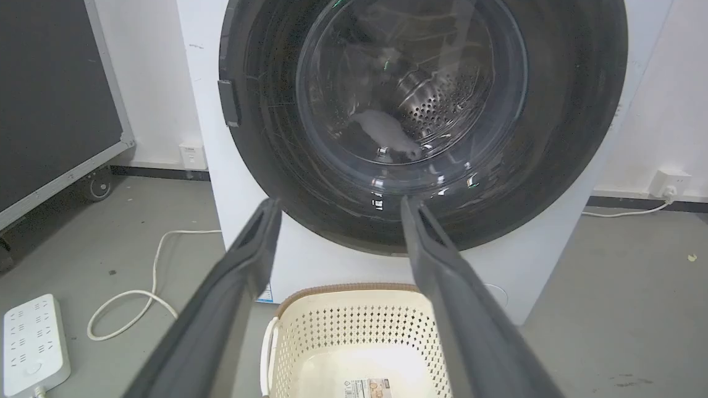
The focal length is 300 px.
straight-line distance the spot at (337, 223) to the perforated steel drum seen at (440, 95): 25 cm
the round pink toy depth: not found
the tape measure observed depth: not in the image
